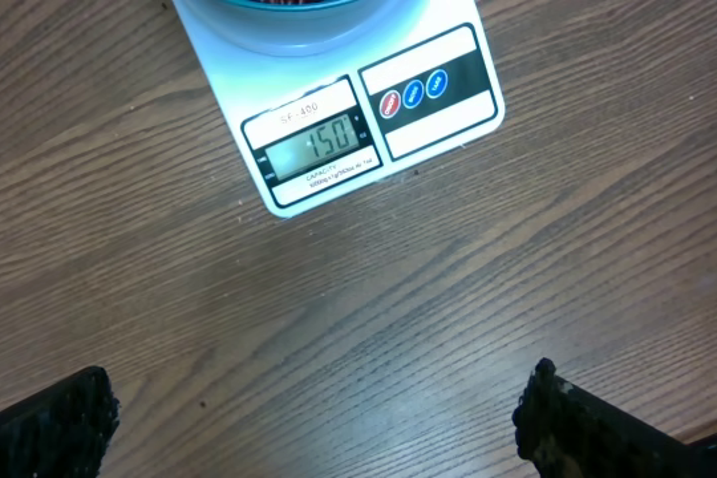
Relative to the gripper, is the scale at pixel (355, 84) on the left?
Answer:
Nope.
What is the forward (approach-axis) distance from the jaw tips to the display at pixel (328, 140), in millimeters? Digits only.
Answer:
183
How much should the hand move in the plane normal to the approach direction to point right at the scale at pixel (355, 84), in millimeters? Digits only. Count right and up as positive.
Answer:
[17, 44]
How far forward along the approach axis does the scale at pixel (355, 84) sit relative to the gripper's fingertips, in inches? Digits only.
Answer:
7.4
